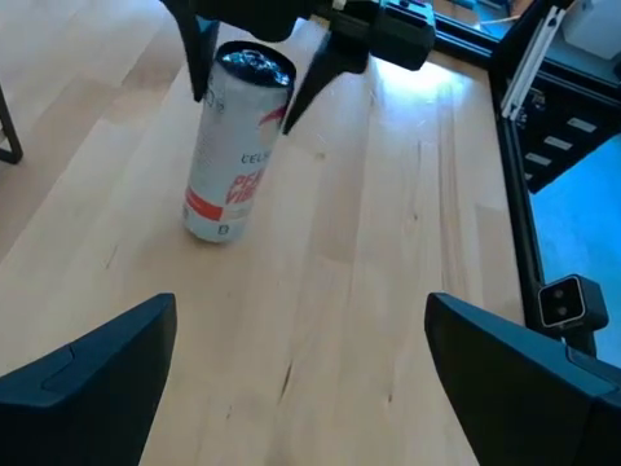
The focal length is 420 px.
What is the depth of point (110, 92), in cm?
44.0
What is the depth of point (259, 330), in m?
0.346
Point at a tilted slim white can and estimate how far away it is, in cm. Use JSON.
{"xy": [232, 143], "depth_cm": 28.9}
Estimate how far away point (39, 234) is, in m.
0.342
